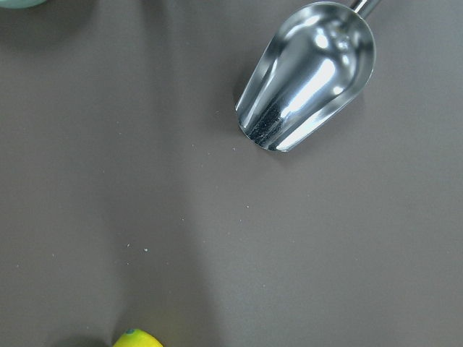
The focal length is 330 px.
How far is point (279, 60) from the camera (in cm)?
32.7
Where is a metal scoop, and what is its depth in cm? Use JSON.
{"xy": [307, 76], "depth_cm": 33.0}
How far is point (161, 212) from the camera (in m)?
0.360
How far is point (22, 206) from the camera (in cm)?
36.1
